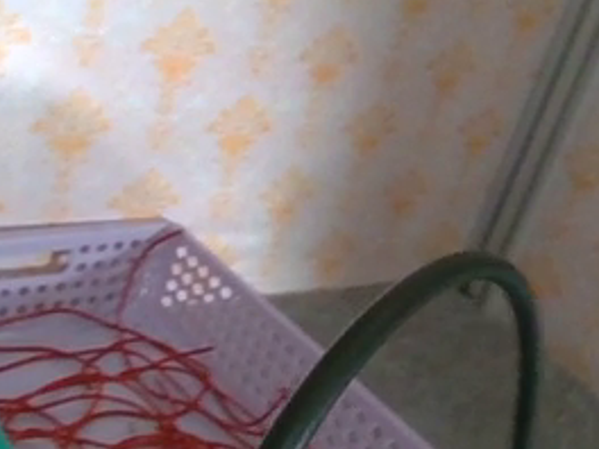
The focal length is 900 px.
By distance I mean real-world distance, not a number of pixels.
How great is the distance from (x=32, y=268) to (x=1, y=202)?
2.14 inches

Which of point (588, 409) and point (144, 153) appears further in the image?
point (588, 409)

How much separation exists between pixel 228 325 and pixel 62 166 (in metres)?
0.16

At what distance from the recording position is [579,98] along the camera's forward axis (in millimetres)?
882

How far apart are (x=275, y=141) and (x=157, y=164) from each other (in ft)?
0.36

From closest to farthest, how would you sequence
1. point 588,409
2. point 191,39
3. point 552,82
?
point 191,39, point 588,409, point 552,82

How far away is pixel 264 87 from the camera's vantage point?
695 mm

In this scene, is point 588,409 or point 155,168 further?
point 588,409

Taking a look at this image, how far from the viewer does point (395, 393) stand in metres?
0.72

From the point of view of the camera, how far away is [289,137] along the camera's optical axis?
0.74 m

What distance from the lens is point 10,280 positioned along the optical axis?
618mm

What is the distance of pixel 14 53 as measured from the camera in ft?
1.83

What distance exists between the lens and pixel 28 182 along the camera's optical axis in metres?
0.61

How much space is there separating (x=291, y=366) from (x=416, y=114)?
12.12 inches

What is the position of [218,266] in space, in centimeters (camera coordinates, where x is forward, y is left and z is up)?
(65.5, 6.0, -3.1)

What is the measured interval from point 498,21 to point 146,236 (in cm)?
37.4

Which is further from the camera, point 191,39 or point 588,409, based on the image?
point 588,409

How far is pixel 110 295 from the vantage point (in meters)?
0.68

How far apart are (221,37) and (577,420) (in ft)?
1.43

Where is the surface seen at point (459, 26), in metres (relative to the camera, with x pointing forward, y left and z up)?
(0.791, -0.136, 0.172)

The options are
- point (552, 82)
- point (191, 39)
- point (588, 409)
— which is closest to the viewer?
point (191, 39)

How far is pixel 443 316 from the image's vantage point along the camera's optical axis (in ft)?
2.86

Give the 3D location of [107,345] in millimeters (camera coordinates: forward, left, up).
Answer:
(655, 144, -91)
